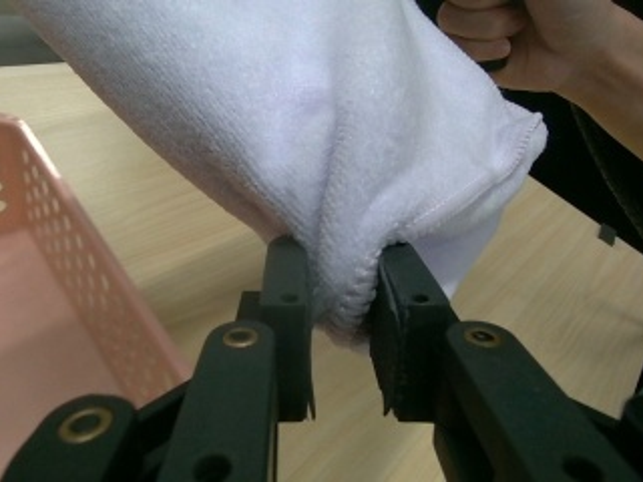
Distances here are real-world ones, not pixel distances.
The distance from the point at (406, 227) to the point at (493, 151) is 5.6cm.
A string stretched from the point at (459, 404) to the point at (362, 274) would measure 3.5cm.
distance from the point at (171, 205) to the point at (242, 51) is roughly 27.7cm
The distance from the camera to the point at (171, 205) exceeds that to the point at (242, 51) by 25.5cm.
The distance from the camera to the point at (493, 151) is 14.3cm.
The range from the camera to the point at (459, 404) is 7.1cm.
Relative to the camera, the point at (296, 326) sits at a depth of 7.7cm.
